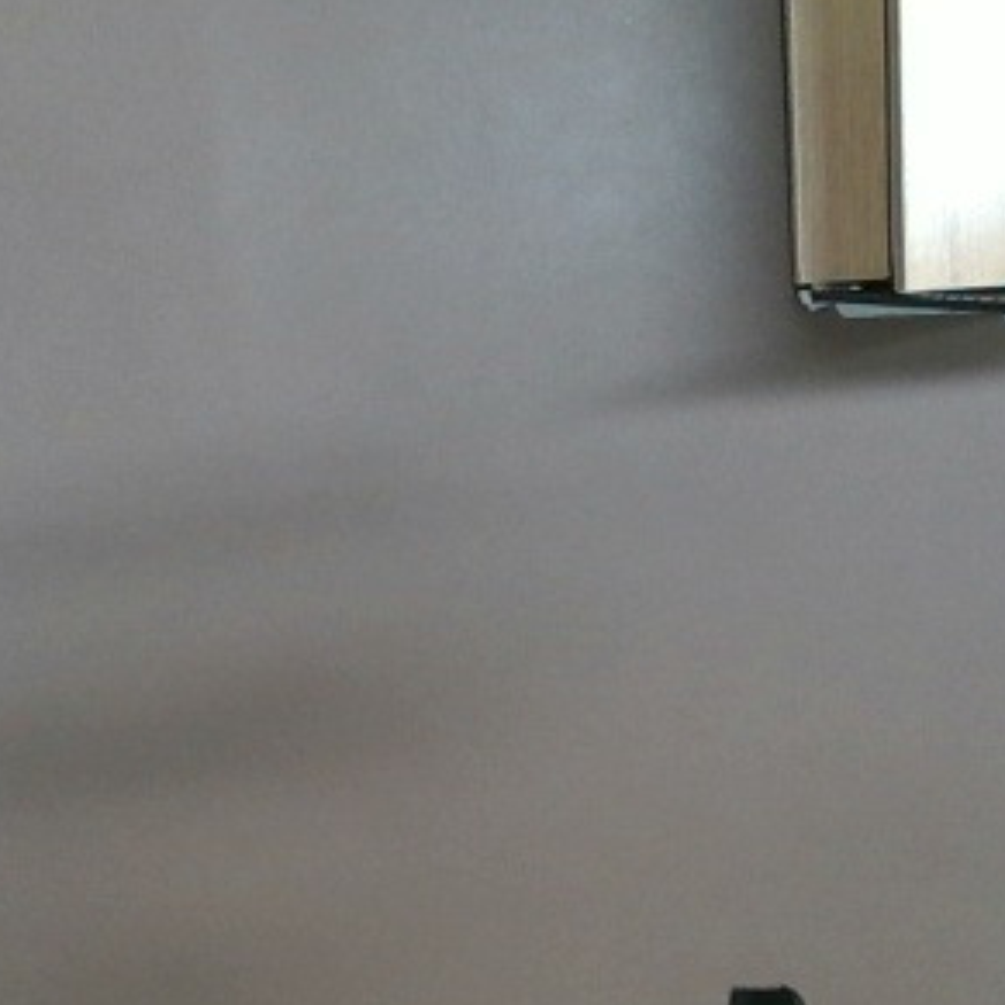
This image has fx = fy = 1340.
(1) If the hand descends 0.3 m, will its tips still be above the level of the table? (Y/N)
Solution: Y
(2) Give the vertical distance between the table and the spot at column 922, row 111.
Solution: 0.150 m
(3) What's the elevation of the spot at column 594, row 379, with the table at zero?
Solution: 0.000 m
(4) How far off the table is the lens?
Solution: 0.614 m
